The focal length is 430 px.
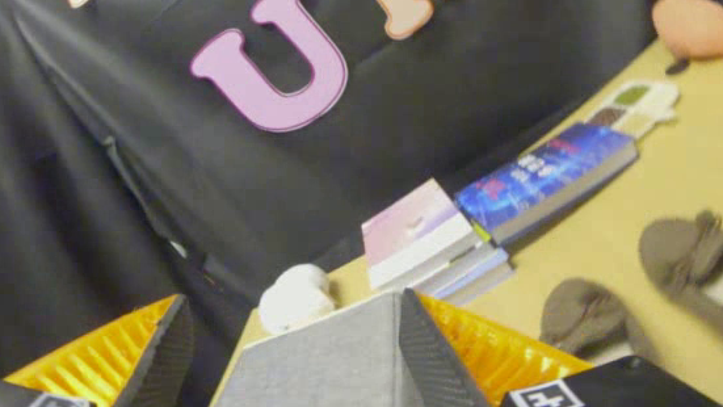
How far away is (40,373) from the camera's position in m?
0.075

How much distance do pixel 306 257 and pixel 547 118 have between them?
0.700m

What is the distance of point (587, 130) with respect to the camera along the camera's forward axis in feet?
2.164

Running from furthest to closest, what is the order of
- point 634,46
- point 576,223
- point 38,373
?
point 634,46
point 576,223
point 38,373

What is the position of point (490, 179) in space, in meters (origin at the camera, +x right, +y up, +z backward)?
(0.215, 0.040, -0.698)

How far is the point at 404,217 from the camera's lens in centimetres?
71.1

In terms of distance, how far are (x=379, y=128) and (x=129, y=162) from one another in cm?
62.0

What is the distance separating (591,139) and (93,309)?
102.9 cm

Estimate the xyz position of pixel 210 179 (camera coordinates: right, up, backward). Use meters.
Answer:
(-0.359, 0.060, -0.985)

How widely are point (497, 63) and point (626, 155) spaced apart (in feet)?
1.401

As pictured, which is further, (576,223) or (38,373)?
(576,223)

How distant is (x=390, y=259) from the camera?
61.3 cm

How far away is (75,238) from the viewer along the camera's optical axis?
2.703 feet

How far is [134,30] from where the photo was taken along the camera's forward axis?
0.808 m

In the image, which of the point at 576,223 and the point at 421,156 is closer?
the point at 576,223

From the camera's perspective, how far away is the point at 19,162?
713 mm

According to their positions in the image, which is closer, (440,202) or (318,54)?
(440,202)

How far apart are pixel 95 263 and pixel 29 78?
54.9 centimetres

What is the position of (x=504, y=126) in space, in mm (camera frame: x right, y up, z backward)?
(329, 186, -927)

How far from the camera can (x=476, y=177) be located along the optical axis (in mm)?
978

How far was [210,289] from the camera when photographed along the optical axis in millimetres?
1144

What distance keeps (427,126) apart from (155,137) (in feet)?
2.077

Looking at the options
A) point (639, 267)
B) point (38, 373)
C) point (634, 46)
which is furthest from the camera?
point (634, 46)
